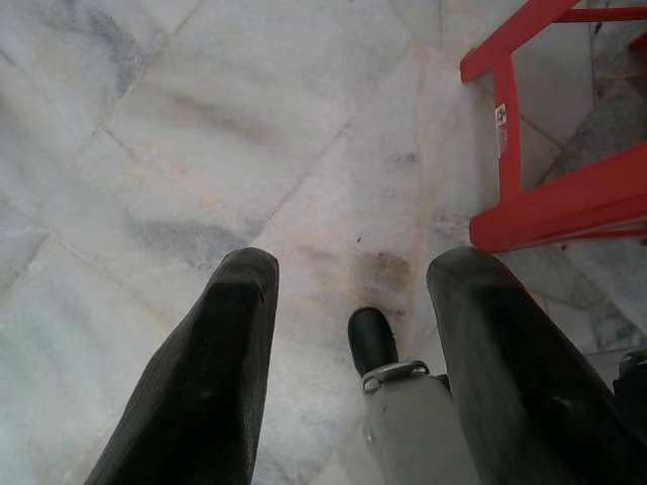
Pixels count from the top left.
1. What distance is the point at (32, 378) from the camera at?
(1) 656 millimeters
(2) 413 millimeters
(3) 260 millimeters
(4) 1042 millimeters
1
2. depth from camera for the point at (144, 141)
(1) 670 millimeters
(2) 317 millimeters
1
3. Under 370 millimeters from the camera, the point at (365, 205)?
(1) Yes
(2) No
2
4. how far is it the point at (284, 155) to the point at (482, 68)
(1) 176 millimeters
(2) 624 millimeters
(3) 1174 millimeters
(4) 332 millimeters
4
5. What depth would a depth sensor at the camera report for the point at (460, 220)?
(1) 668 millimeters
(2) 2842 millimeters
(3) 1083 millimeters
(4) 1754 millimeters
1
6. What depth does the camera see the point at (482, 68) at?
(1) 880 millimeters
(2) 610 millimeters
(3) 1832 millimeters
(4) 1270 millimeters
2
